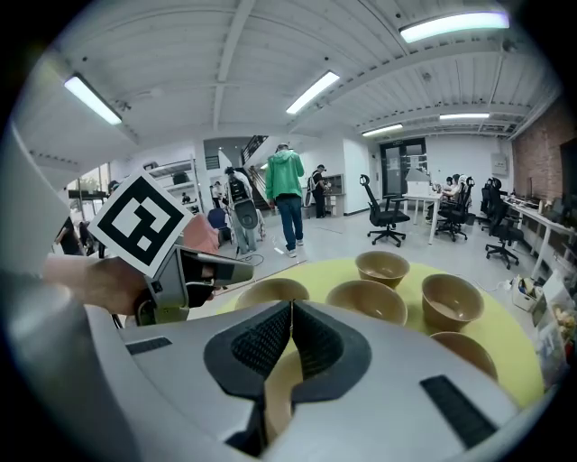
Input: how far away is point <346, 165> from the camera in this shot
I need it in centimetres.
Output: 372.2 cm.
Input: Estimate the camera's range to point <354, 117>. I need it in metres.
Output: 2.990 m.
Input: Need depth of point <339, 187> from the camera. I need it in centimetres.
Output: 399.2 cm.
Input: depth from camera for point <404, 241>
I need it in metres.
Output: 1.957 m.
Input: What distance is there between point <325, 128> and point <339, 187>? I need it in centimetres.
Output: 202.8 cm.
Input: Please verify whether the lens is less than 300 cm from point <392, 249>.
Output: Yes.
